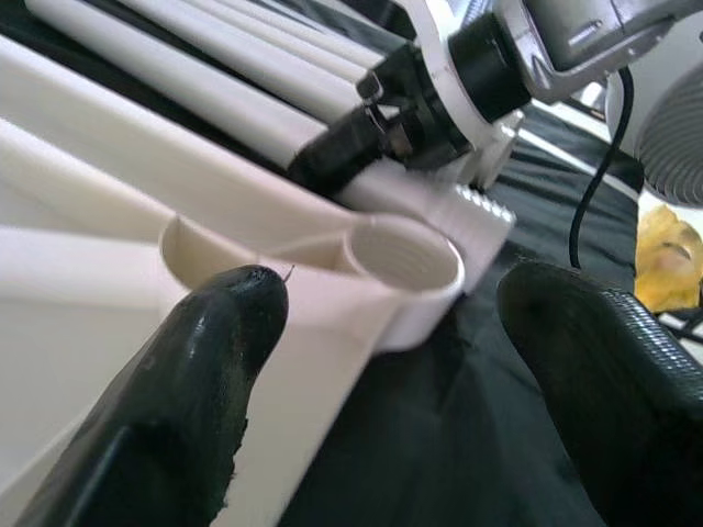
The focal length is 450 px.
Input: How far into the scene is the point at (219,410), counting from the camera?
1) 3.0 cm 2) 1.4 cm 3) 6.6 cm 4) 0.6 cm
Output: 3
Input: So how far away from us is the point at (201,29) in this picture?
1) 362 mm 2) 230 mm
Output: 1
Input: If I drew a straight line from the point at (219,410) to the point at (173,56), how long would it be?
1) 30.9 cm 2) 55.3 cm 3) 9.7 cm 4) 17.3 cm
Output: 1
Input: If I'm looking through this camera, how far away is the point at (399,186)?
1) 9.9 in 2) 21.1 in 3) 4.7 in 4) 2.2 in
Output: 1
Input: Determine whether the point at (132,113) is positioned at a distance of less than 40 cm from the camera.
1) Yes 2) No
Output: 1
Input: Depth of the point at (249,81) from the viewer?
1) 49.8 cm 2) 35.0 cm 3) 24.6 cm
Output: 2
